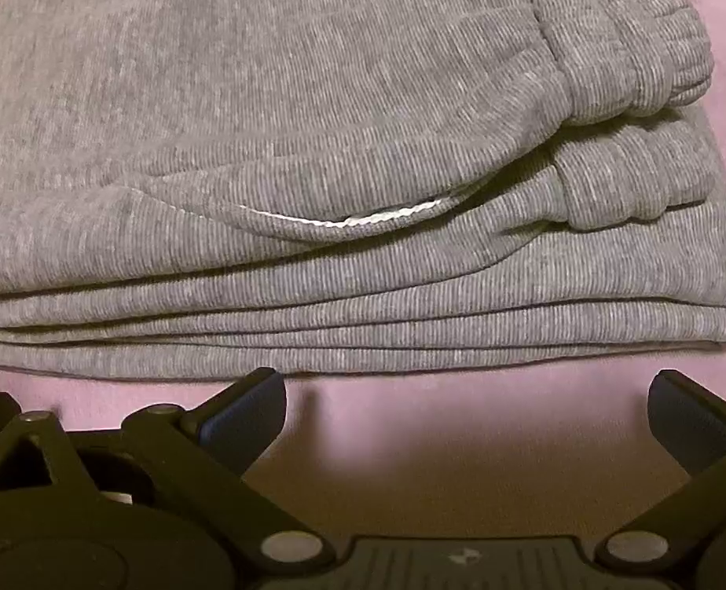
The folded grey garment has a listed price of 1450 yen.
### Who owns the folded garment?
The photo can't tell who owns it.

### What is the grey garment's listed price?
1450 yen

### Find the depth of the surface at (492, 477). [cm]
15.5

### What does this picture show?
A folded grey ribbed garment lies on a pink surface in front of an open black gripper.

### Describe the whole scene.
A grey ribbed garment with gathered cuffs is folded in layers on a pink surface, with a line of white showing along one fold. At the bottom of the view is a dark gripper with its two fingers spread apart. The gripper's side of the pink surface is in shadow.

